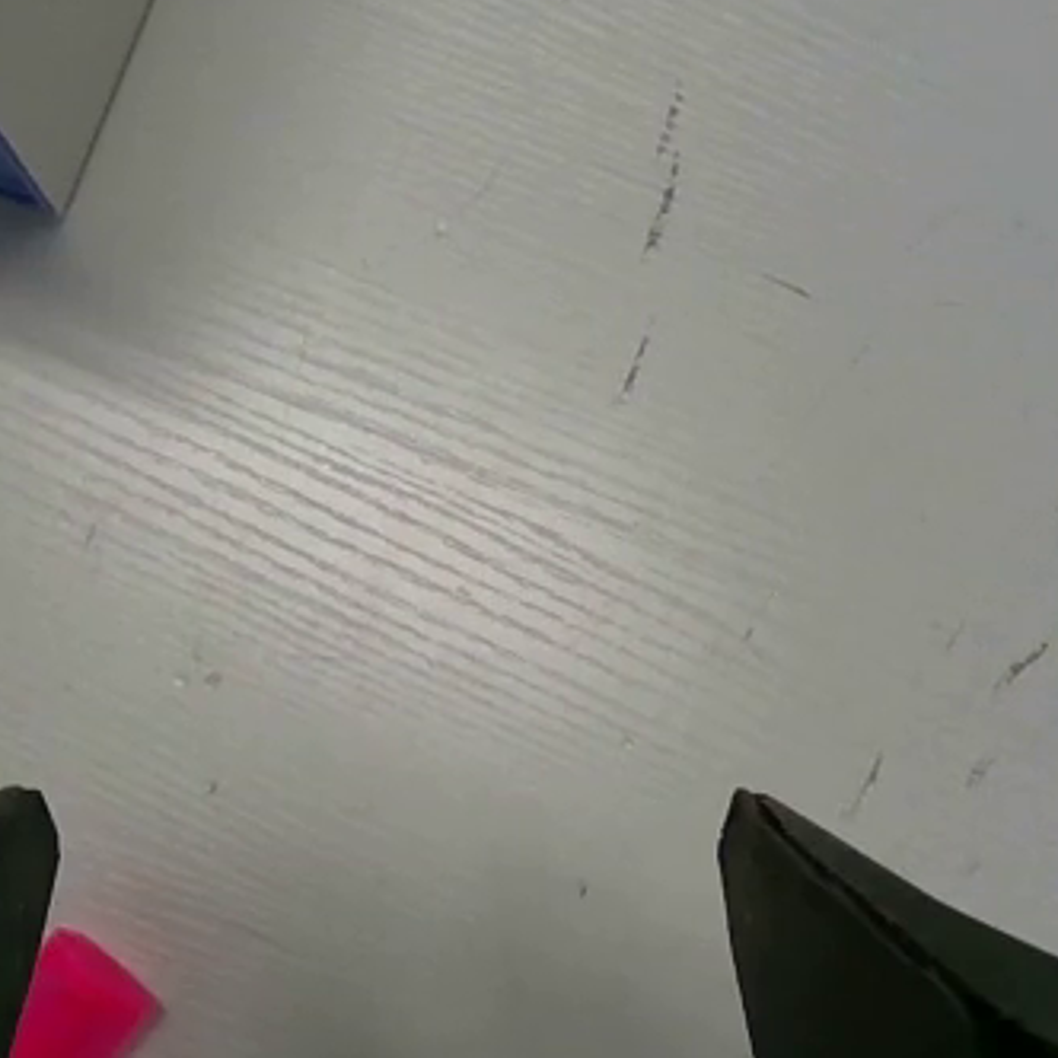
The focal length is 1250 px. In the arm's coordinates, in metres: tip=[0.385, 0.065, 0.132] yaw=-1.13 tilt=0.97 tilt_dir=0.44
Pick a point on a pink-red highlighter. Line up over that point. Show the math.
Pink-red highlighter: at (78, 1027)
Going straight down, the gripper lands at: (401, 806)
Offset right in the image ≈ -0.064 m
Offset up in the image ≈ -0.045 m
Image right, in the arm's axes = (cos(yaw), sin(yaw)) = (cos(-1.13), sin(-1.13)) = (0.427, -0.904)
Image up, in the arm's axes = (-sin(yaw), cos(yaw)) = (0.904, 0.427)
Move = offset right × image right + offset up × image up = -0.064 × (0.427, -0.904) + (-0.045) × (0.904, 0.427) = (-0.068, 0.039) m
New position = tip + move = (0.385, 0.065) + (-0.068, 0.039) = (0.317, 0.104) m
Length of the move = √((-0.068)² + 0.039²) = 0.078 m
Lined up before moving (within 0.02 m)? 0.078 ≥ 0.02, so no
